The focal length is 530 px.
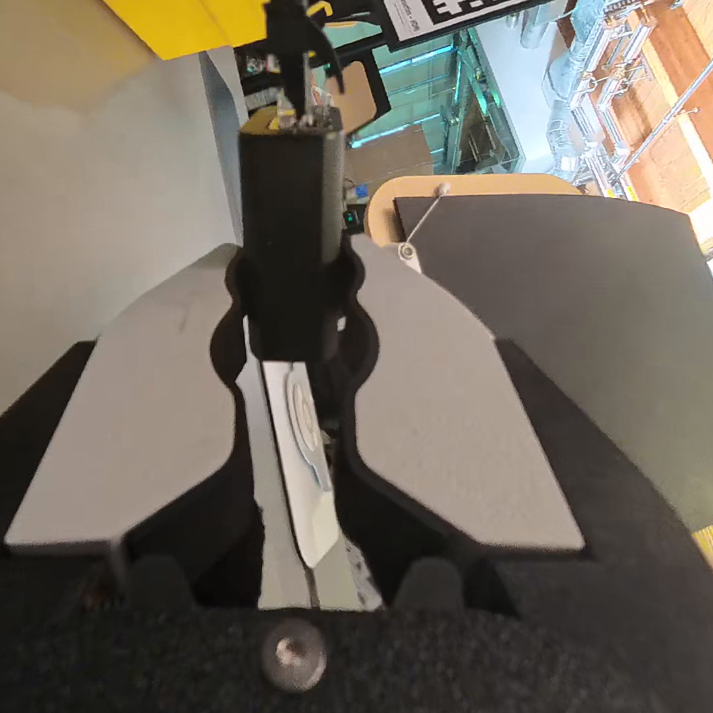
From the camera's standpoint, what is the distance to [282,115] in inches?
3.88

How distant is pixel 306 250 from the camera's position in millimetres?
107

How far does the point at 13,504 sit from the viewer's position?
65mm

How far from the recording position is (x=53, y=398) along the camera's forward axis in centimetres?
7.8

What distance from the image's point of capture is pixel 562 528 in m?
0.07

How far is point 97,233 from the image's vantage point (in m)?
0.21

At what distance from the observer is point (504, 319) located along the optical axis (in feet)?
1.40

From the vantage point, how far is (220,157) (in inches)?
17.85

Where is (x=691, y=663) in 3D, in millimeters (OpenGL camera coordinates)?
(32, -29, -61)

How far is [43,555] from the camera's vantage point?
0.200 feet
